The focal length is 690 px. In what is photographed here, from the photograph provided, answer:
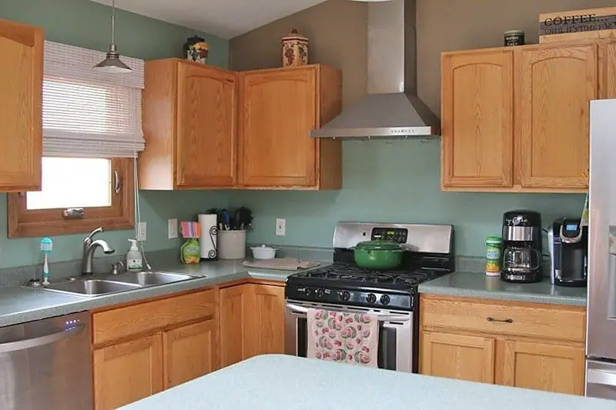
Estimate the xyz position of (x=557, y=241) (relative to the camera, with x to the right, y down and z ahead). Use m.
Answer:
(1.24, 0.18, 3.45)

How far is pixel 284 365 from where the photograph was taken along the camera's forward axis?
2021 millimetres

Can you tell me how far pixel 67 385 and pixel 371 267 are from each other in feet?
5.87

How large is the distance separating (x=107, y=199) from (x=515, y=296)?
2.26 metres

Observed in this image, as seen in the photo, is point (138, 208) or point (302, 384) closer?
point (302, 384)

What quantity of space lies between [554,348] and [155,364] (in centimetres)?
190

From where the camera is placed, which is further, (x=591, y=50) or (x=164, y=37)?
(x=164, y=37)

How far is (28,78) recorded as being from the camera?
3012mm

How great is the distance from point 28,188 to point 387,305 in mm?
1791

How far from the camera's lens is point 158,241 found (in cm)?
424

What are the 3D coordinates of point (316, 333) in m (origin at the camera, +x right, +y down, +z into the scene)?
(0.04, 0.68, 3.67)

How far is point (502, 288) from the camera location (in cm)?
338

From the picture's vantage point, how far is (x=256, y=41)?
15.2ft

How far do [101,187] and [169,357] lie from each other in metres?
1.07

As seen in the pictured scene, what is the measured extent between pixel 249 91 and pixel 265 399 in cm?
290

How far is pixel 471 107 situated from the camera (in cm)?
364

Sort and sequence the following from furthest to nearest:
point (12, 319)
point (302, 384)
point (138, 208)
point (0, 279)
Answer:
1. point (138, 208)
2. point (0, 279)
3. point (12, 319)
4. point (302, 384)

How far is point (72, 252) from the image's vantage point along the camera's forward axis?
3695 millimetres

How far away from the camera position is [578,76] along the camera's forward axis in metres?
3.38

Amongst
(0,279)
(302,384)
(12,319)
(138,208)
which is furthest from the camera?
(138,208)

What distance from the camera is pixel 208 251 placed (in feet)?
14.3

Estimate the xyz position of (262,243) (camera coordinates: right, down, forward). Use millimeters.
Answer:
(-305, 261, 4691)

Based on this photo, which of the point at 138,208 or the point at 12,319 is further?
the point at 138,208
